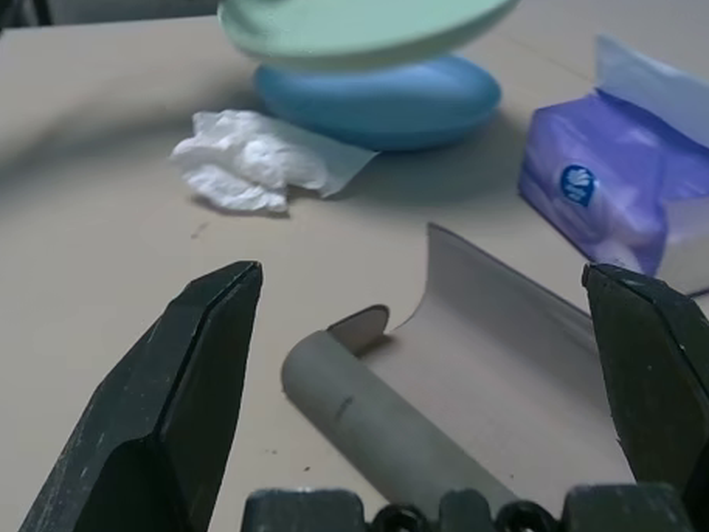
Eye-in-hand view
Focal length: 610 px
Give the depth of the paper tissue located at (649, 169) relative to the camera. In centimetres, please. about 30.8 centimetres
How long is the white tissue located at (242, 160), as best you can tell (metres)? about 0.092 metres
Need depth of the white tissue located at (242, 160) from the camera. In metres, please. about 0.350 metres
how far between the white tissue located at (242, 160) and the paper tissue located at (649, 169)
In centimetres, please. about 21.8 centimetres
